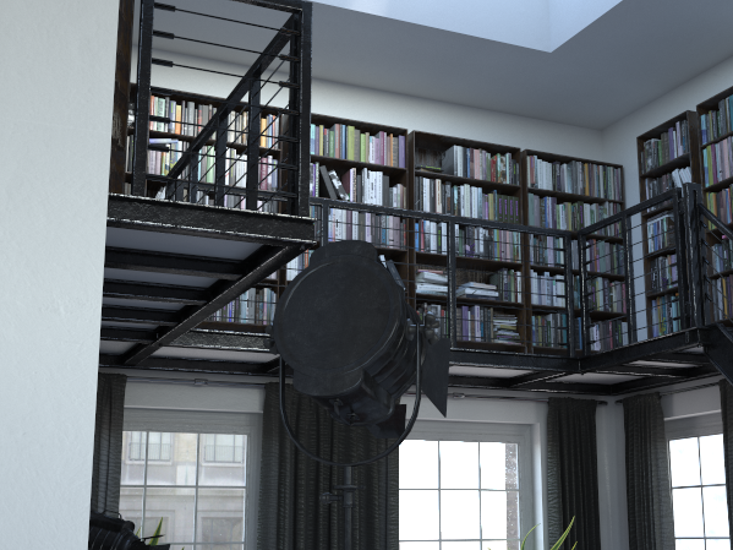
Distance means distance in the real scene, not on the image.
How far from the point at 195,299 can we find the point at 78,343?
2808mm

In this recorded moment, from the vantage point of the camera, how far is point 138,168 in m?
3.64

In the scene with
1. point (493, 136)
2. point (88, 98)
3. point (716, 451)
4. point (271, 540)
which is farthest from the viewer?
point (493, 136)

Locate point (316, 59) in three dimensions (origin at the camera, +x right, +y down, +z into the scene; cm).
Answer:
(-33, -143, 727)

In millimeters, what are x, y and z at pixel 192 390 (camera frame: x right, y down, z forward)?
(-1072, 713, 6770)

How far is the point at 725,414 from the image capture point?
6723mm

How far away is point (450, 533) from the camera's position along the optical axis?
291 inches

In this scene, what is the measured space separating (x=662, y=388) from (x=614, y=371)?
774mm

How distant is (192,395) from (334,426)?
92 centimetres

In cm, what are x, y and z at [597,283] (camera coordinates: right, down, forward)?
(169, 6, 784)

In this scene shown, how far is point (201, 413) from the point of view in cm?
689

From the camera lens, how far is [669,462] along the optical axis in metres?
7.52

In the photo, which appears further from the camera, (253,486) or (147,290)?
(253,486)

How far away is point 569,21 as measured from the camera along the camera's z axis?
694cm

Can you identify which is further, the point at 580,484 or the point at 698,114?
the point at 580,484

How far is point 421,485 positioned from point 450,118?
2.66 m

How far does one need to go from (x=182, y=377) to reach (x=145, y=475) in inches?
24.9

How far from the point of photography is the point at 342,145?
724 centimetres

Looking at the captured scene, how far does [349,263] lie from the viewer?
2.47 m

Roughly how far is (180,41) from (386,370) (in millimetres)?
5072

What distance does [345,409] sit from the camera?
2438 millimetres

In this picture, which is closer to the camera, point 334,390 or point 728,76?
point 334,390

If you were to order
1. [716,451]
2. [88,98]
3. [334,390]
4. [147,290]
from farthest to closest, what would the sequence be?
[716,451] > [147,290] > [334,390] > [88,98]
